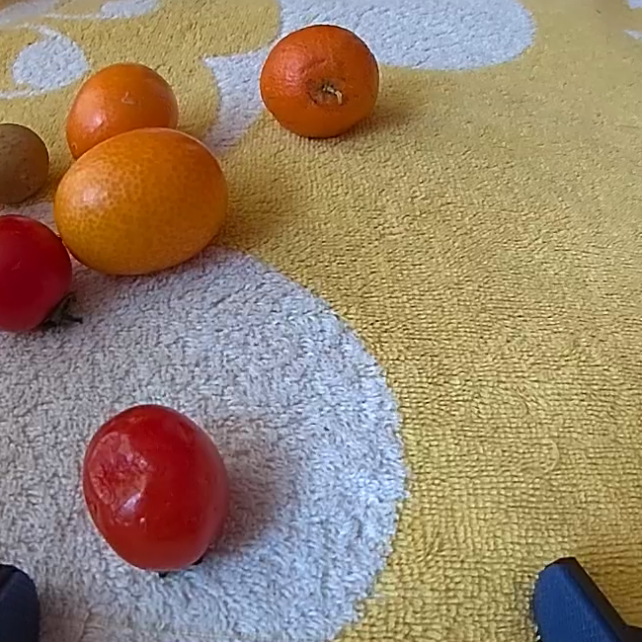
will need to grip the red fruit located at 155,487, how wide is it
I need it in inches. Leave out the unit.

1.0

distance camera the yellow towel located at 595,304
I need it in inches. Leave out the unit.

5.9

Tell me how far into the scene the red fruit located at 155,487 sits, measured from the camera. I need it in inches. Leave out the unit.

3.9

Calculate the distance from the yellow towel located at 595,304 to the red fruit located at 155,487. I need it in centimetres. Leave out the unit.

12.6

